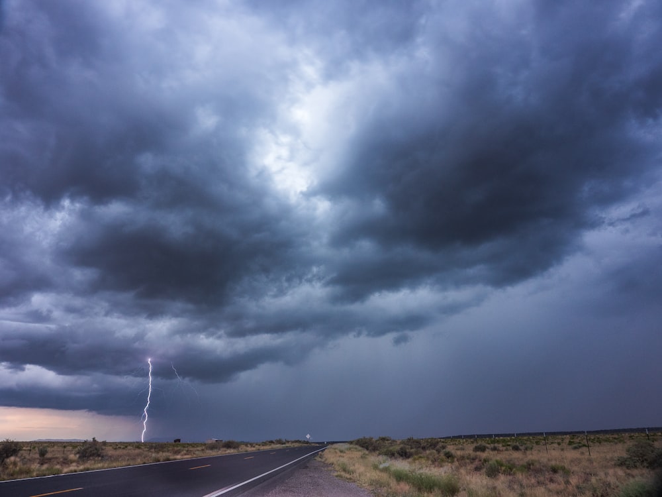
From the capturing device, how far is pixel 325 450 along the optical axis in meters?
65.4

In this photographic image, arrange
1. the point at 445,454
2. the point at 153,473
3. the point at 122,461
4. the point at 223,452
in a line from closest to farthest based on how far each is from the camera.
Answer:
1. the point at 153,473
2. the point at 122,461
3. the point at 445,454
4. the point at 223,452

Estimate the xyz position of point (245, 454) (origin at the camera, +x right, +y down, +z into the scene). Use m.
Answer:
(-9.53, 23.03, 46.94)

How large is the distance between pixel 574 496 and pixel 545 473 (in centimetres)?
952

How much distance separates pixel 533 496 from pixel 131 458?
104 feet

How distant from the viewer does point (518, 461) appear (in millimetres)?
28938

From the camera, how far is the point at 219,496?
504 inches

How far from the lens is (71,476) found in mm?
19328

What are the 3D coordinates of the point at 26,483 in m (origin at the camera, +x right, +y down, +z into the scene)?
(-11.95, 9.20, 16.42)

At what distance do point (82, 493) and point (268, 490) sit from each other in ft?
19.8

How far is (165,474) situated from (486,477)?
606 inches

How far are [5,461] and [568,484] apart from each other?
30.1m

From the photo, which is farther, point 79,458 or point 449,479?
point 79,458

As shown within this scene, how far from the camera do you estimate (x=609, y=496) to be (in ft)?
44.6

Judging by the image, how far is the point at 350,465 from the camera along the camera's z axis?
28547 millimetres

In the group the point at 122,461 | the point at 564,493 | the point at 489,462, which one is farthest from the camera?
the point at 122,461

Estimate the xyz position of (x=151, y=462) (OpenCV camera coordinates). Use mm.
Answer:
(-13128, 15593, 30594)

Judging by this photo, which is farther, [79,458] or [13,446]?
[79,458]

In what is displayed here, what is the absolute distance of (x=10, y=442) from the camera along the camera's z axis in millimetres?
25656

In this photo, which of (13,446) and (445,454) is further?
(445,454)

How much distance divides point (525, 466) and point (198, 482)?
19.4 metres

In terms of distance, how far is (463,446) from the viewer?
54500 mm

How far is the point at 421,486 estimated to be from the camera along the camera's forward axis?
16016 mm
